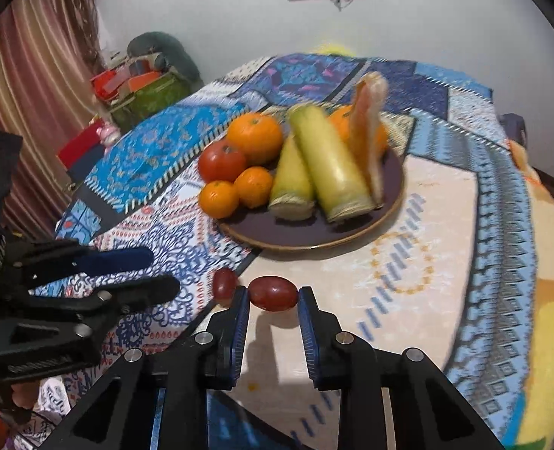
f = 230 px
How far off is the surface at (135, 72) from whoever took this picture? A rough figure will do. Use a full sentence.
Measured from the camera, the surface at (135, 72) is 1034 mm away.
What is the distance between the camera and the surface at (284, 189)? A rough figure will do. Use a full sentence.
The surface at (284, 189) sits 180 mm from the camera.
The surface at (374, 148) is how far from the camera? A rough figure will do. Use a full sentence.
From the lens, the surface at (374, 148) is about 147 mm away.
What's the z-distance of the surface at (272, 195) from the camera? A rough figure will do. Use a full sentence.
The distance from the camera to the surface at (272, 195) is 187 mm.
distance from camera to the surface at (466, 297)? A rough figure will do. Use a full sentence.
Relative to the camera, the surface at (466, 297) sits at a depth of 126 mm.
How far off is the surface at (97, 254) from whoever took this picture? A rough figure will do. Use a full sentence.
Measured from the camera, the surface at (97, 254) is 121 mm away.
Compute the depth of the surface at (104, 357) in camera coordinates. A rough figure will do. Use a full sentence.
Seen from the camera, the surface at (104, 357) lies at a depth of 126 mm.
